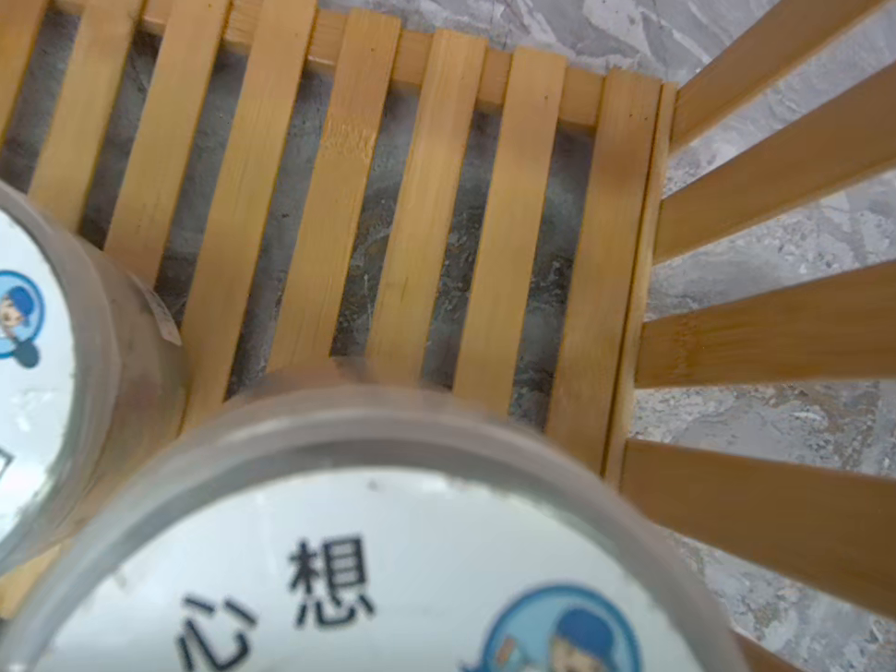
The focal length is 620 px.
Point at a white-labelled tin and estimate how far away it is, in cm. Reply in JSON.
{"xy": [365, 628], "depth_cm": 5.9}
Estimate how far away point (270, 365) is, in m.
0.20
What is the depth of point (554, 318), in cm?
22.5
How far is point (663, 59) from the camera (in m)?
0.25
